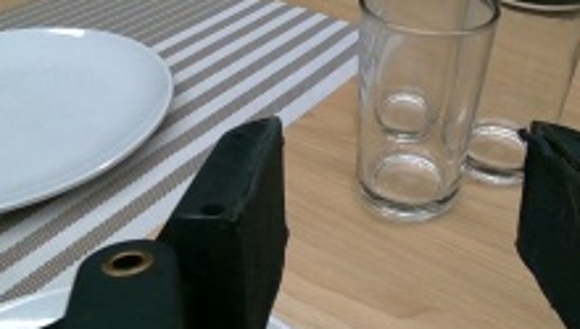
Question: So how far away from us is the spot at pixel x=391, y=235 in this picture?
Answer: about 28.9 cm

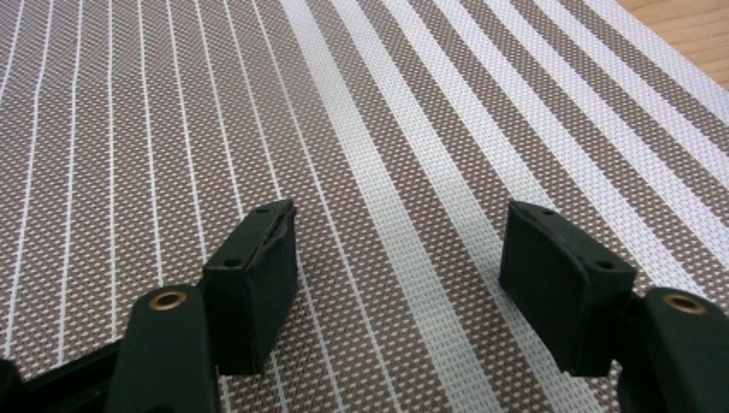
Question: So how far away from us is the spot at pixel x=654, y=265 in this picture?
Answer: about 10.8 cm

